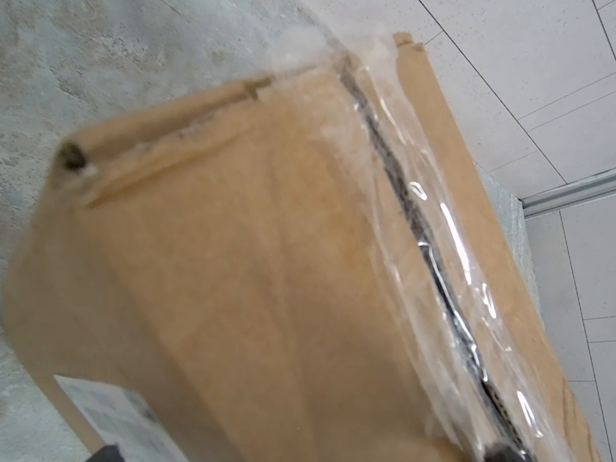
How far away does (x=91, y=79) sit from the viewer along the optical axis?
214 millimetres

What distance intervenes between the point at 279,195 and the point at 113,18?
231 mm

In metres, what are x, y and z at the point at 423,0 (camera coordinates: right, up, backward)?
(0.122, 0.227, -0.409)

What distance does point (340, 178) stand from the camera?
81 millimetres

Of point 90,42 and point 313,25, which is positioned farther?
point 313,25

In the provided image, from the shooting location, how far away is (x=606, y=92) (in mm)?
517

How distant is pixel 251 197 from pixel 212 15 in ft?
0.908

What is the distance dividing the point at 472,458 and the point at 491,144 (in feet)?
2.031

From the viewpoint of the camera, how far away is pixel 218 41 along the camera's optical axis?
0.289 m

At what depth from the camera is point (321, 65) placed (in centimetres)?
9.0

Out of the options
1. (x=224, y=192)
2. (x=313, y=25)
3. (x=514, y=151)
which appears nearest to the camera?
(x=224, y=192)

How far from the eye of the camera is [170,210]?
0.057 meters

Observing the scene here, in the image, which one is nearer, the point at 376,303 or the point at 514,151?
the point at 376,303

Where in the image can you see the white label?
[128, 427]

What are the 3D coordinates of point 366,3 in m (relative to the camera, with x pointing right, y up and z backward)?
(0.062, 0.226, -0.409)

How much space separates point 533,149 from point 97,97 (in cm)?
64.8

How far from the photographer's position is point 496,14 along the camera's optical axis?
1.384ft

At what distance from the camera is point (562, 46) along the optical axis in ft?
1.494
